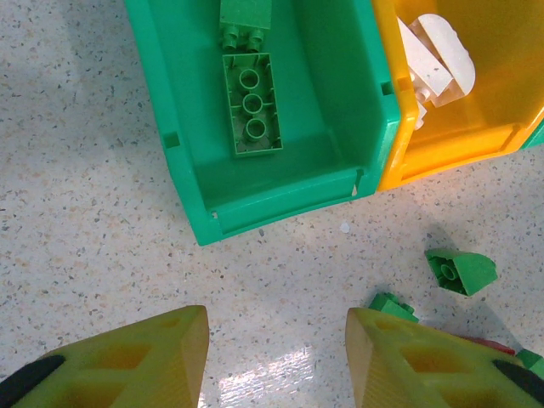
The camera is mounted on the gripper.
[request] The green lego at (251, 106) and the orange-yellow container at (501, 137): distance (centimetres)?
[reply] ~17.5cm
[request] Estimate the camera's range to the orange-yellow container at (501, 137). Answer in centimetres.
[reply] ~22.8cm
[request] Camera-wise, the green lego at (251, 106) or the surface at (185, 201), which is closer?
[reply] The surface at (185, 201)
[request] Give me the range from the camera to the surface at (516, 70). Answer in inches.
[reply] ~8.8in
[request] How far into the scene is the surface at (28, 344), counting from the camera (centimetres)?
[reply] ~20.6cm
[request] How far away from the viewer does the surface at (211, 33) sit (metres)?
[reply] ~0.227m
